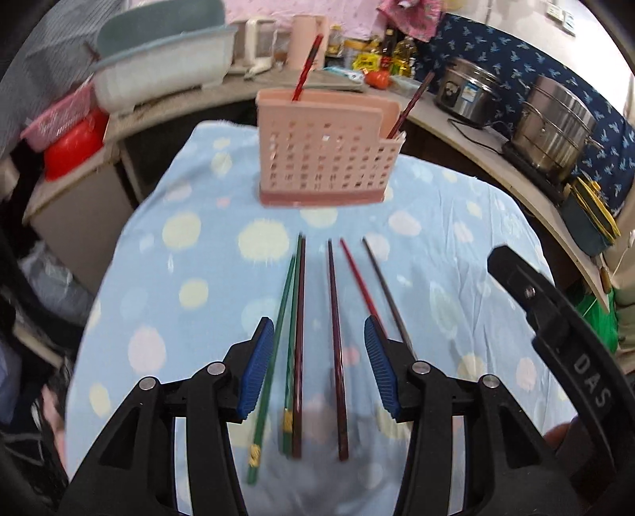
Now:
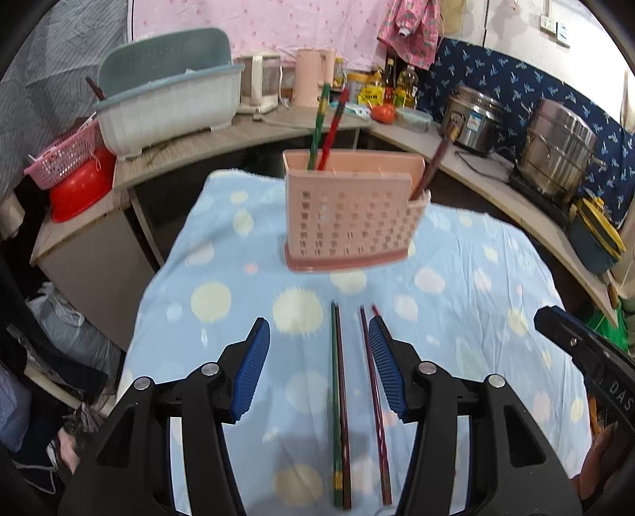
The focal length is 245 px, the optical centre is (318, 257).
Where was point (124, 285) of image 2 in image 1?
[112, 240]
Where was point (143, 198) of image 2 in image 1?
[133, 153]
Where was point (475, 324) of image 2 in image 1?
[452, 272]
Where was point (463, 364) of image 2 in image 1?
[438, 310]
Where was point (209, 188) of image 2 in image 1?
[194, 137]
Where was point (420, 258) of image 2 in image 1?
[396, 203]
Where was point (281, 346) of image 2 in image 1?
[243, 273]
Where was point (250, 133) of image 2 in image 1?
[240, 90]
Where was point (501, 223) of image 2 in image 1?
[488, 185]
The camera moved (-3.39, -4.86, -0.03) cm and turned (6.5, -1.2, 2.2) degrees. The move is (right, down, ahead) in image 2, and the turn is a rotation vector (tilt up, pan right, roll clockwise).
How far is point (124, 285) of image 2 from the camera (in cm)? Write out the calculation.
Same point in image 1: (112, 240)
Lens distortion: too large to triangulate
Depth by eye ~ 55.1 cm
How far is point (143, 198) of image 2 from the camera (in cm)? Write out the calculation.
Same point in image 1: (133, 153)
Lens distortion: too large to triangulate
Depth by eye ~ 47.2 cm
